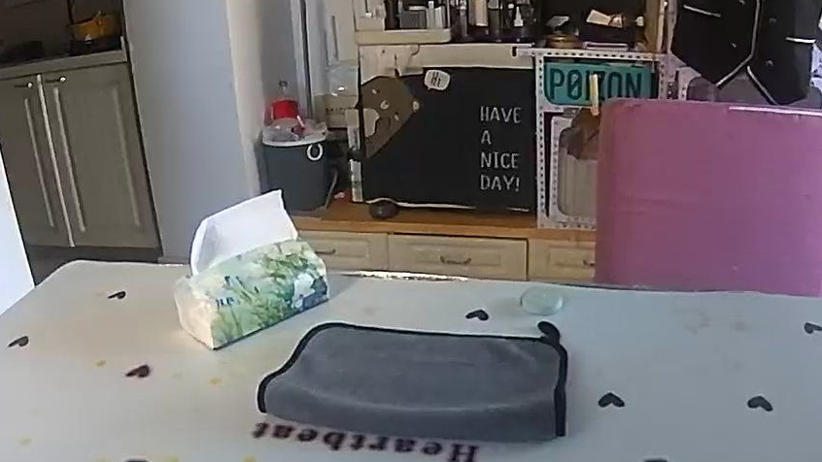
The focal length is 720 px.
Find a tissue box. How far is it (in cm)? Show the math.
Pixel: (249, 291)
Opposite edges: (179, 321), (320, 261)
Size in the image = sqrt((320 - 179)**2 + (321 - 261)**2) = 153 px
True size ~ 18.7 cm
Distance from the camera = focal length * true size / size in the image = 720 * 18.7 / 153 = 88.0 cm
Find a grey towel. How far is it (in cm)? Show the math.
Pixel: (405, 383)
Opposite edges: (262, 381), (565, 384)
Size in the image = sqrt((565 - 262)**2 + (384 - 381)**2) = 303 px
True size ~ 29.3 cm
Distance from the camera = focal length * true size / size in the image = 720 * 29.3 / 303 = 69.6 cm
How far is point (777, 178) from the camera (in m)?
1.840
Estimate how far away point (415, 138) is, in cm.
238.3
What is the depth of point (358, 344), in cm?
80.2
